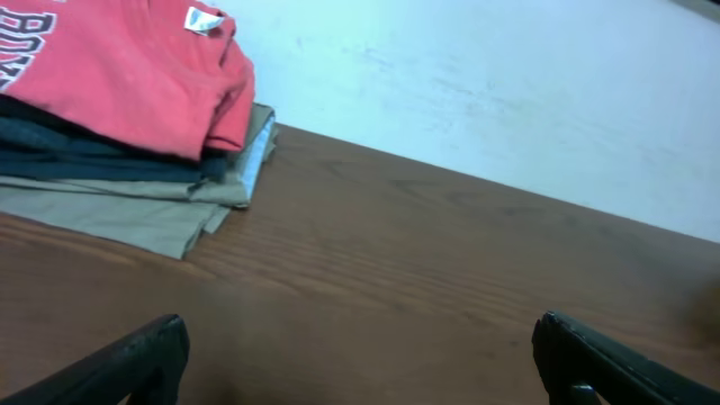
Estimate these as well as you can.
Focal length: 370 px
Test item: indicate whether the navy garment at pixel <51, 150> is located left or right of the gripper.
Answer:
left
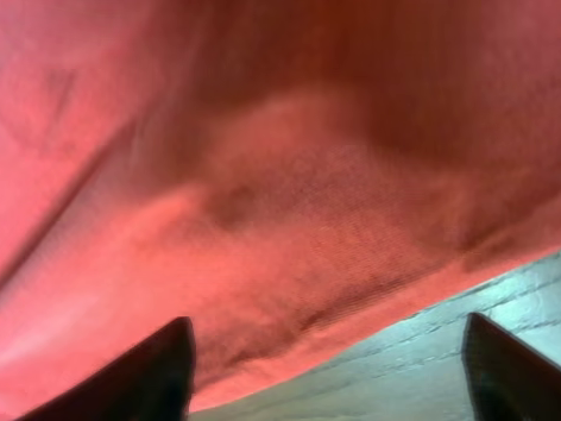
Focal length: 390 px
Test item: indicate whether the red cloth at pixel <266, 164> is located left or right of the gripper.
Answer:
left
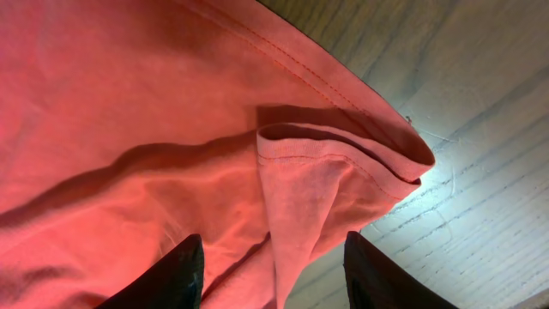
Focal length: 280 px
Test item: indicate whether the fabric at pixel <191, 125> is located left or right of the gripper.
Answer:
left
